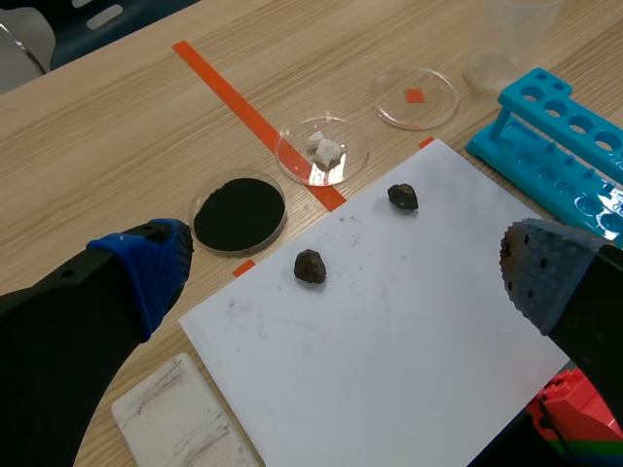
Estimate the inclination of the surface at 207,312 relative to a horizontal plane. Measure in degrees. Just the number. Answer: 0
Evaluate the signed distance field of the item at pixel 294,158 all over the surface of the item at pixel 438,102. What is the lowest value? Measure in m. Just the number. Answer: 0.032
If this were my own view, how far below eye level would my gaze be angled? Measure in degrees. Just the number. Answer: 60
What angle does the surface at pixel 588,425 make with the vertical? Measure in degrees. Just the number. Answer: 11
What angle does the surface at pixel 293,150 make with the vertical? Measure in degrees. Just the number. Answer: 89
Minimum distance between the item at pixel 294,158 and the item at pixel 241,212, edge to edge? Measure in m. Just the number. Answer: 0.017
